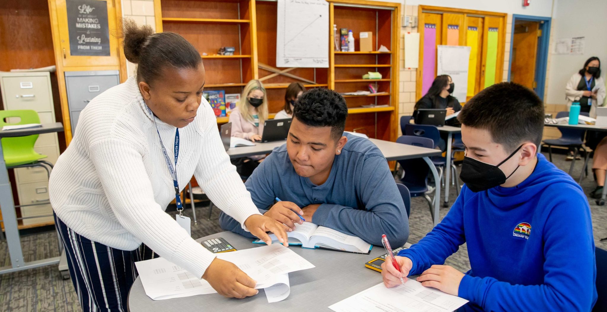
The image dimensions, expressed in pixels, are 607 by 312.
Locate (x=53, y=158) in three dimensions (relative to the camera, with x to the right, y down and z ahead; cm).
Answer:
(-228, 3, 357)

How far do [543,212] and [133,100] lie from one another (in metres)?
1.07

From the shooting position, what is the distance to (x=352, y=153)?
1.42m

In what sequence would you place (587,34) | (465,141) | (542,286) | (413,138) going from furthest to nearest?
(587,34), (413,138), (465,141), (542,286)

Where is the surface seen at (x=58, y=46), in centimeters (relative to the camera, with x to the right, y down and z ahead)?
(-224, -100, 357)

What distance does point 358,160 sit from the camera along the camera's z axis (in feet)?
4.57

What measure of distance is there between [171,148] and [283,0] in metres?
3.96

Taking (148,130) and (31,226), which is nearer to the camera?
(148,130)

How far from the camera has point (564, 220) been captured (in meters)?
0.87

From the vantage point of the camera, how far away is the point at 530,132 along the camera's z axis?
3.27 feet

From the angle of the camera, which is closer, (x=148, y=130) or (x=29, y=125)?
(x=148, y=130)

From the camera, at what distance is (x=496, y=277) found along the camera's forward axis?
1.07m

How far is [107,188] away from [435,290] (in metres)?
0.84

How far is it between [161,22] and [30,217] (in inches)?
88.9

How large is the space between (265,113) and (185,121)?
2.94 meters

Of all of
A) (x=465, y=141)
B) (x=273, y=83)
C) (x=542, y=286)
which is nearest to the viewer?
(x=542, y=286)

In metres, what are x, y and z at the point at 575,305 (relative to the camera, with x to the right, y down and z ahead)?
(0.58, 0.32, 0.83)

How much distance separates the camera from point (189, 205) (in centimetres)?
420

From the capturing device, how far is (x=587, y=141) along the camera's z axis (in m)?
4.54

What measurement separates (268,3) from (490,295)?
182 inches

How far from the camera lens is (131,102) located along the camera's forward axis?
1.05 metres

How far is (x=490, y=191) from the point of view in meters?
1.08

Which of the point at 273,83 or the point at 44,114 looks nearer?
the point at 44,114
